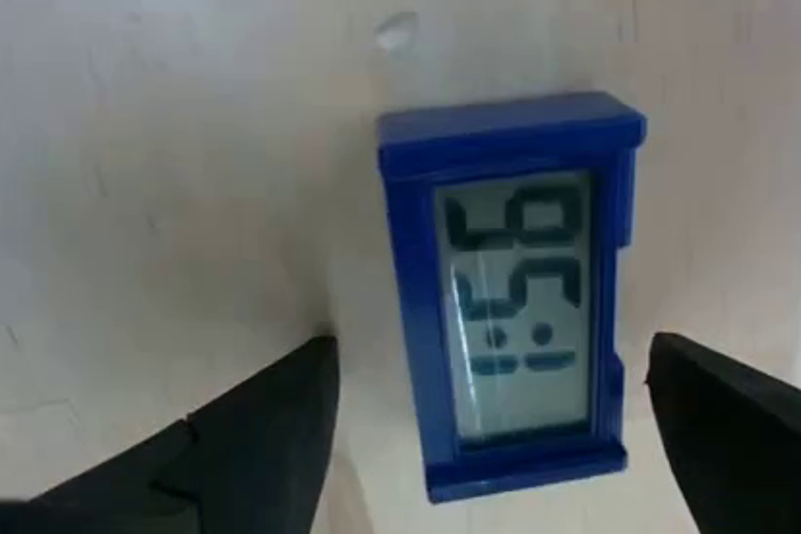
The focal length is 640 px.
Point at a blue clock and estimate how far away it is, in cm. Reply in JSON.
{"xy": [509, 173], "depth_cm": 8.6}
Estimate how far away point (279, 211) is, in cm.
9.7
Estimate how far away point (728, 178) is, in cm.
10.5
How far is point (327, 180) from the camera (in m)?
0.096
